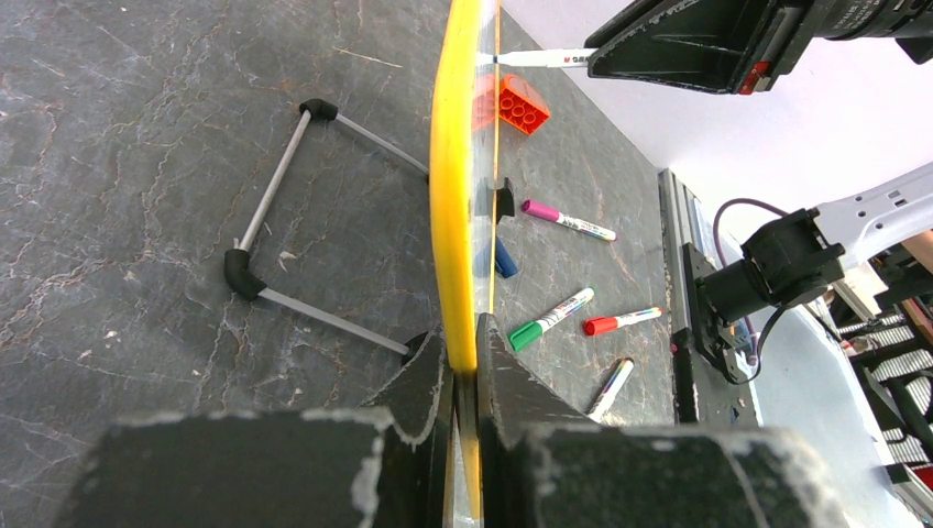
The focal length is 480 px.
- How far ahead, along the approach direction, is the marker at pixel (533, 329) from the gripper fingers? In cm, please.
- 9.6 cm.
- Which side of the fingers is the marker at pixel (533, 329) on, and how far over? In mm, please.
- Right: 43 mm.
